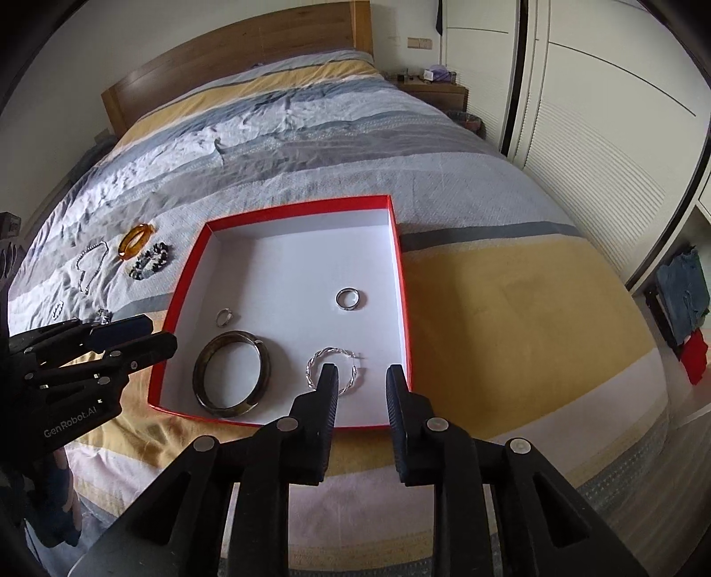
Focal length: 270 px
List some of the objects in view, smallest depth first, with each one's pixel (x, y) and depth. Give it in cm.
silver ring: [226, 314]; 23.9 cm
red and white box: [304, 278]; 25.2 cm
black beaded bracelet: [148, 262]; 29.3 cm
amber bracelet: [132, 243]; 32.9 cm
trash bin: [469, 121]; 119.0 cm
wooden nightstand: [444, 96]; 121.2 cm

